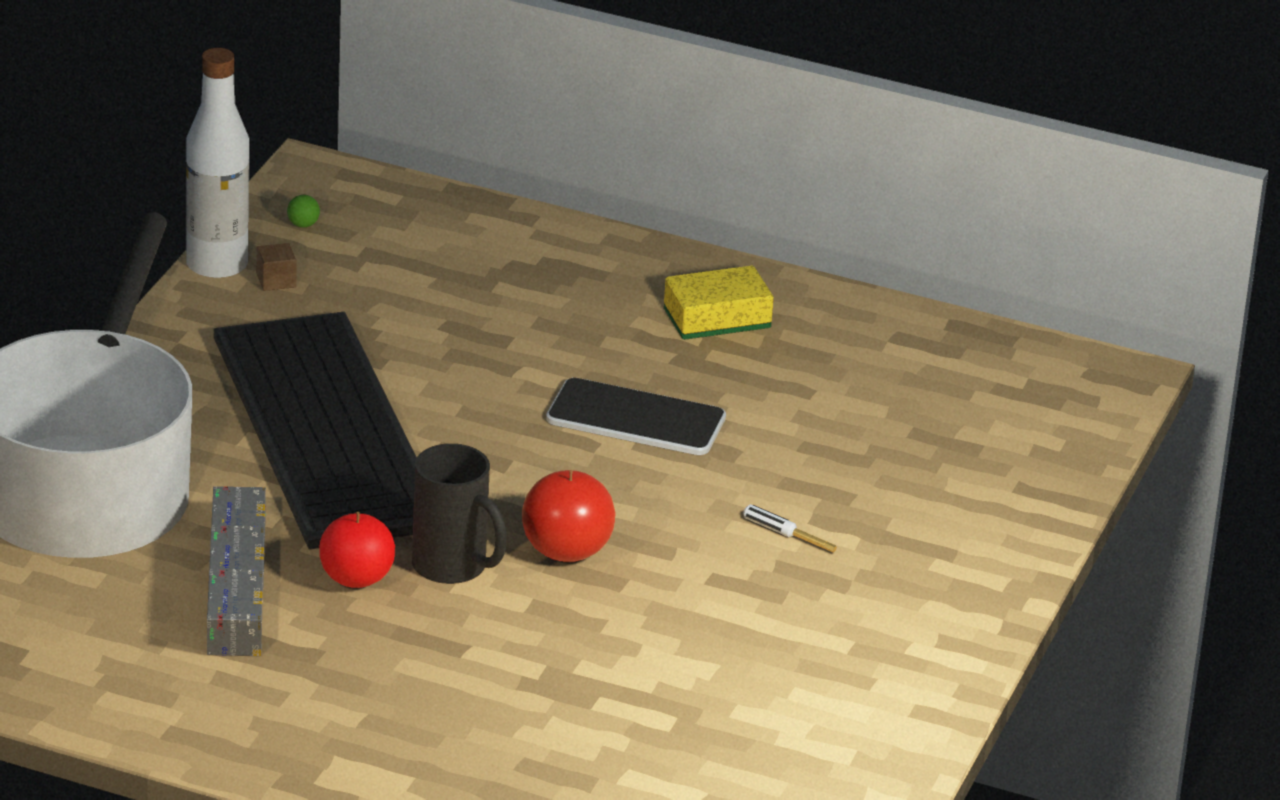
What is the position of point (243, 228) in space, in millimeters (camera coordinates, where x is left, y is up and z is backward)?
(385, 166, -4860)

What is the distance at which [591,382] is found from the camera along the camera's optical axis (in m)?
4.74

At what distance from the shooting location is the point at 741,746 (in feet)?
14.09

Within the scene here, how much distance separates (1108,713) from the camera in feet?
17.33

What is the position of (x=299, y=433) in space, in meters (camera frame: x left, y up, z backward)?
(0.315, -0.031, -4.628)

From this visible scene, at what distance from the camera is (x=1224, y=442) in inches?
198.96

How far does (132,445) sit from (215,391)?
11.52 inches

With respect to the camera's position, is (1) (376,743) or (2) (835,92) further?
(2) (835,92)

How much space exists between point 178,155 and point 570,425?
5.968ft

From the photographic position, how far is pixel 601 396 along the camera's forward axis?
4.72 metres

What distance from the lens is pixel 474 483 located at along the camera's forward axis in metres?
4.42

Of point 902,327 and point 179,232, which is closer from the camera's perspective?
point 902,327

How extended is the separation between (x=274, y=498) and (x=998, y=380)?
721 mm

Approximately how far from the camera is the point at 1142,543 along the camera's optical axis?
515.4 centimetres

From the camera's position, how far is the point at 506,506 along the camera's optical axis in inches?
180.12

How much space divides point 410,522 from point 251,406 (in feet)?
0.77

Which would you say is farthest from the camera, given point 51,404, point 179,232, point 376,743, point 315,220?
point 179,232

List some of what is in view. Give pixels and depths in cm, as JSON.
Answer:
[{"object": "ball", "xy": [303, 211], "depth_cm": 493.6}, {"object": "mug", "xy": [454, 515], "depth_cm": 442.9}]
